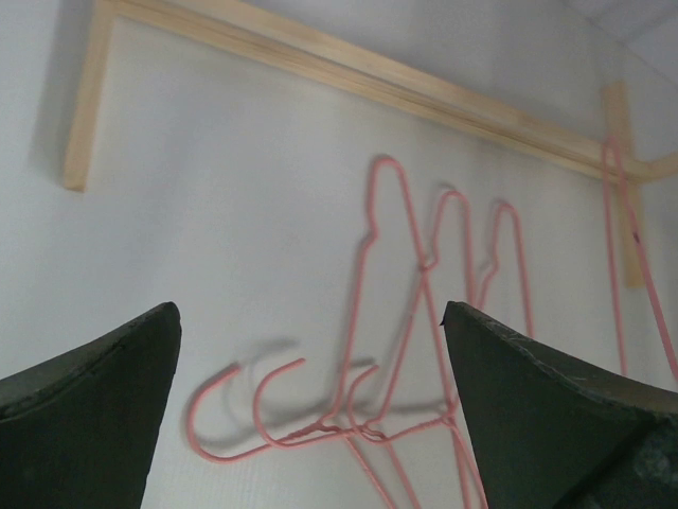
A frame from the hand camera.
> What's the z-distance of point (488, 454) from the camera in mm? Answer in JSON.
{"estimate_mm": 113}
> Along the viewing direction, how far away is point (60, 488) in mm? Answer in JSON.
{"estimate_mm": 77}
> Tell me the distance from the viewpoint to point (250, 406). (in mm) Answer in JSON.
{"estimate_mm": 305}
